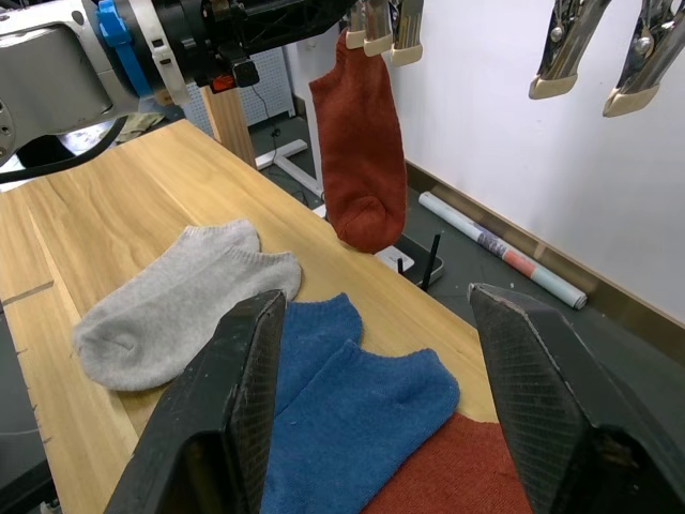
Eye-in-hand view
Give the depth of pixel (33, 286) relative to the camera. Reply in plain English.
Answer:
From where the picture was taken, pixel (33, 286) is about 41.3 centimetres away.
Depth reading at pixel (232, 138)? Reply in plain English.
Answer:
Pixel (232, 138) lies at roughly 58.2 centimetres from the camera.
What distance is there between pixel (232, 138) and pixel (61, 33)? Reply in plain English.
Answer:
The distance from pixel (232, 138) to pixel (61, 33) is 39.0 centimetres.
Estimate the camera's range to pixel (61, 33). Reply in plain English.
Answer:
Pixel (61, 33) appears at a camera distance of 19.6 centimetres.
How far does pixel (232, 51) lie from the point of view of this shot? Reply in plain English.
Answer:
The z-distance from the camera to pixel (232, 51) is 23.1 centimetres.
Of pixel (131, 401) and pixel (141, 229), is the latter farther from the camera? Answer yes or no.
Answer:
yes
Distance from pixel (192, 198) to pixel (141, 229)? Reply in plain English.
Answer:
A string stretched from pixel (141, 229) to pixel (192, 198) would measure 6.6 centimetres.
